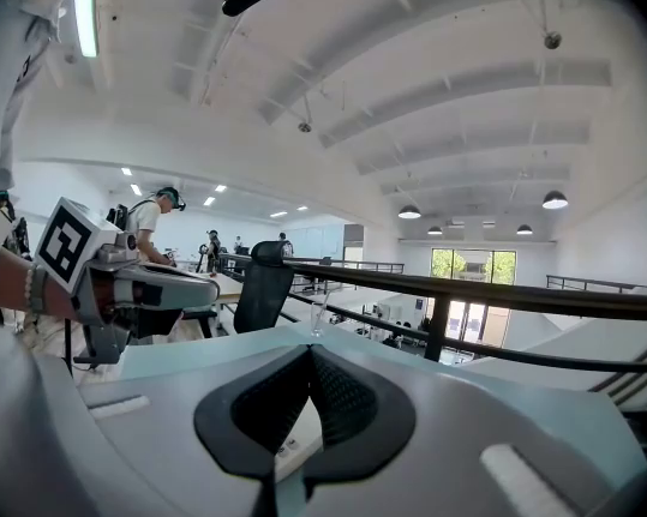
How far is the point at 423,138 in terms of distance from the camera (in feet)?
11.010

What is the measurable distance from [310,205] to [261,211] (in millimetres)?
2197

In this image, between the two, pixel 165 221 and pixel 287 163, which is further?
pixel 165 221

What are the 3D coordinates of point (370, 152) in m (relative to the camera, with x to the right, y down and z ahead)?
(1.258, -2.758, 4.294)

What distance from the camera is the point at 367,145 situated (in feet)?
13.120

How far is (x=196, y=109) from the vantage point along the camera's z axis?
2145mm

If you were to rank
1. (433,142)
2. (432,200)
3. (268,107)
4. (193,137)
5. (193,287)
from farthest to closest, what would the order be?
(432,200)
(433,142)
(268,107)
(193,137)
(193,287)

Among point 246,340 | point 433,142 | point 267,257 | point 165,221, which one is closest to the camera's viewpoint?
point 246,340

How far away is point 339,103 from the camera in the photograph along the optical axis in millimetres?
2690

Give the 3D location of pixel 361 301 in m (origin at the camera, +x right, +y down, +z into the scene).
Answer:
(1.279, 1.427, 5.860)

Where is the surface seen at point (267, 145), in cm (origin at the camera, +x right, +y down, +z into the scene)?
(-111.6, -229.9, 319.7)

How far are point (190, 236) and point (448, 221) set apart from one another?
8682 mm

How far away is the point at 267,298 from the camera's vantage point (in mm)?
1025

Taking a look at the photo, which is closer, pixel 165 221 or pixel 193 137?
pixel 193 137

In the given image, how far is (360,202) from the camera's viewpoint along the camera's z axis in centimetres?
539.5

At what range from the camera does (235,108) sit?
2.455 meters

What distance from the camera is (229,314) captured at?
239.9cm

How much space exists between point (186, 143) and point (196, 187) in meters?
3.213

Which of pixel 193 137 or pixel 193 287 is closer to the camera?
pixel 193 287

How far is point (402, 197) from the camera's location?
6075mm

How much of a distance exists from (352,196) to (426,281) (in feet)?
16.007

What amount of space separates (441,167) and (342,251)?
3865 mm

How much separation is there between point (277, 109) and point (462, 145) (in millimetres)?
3917
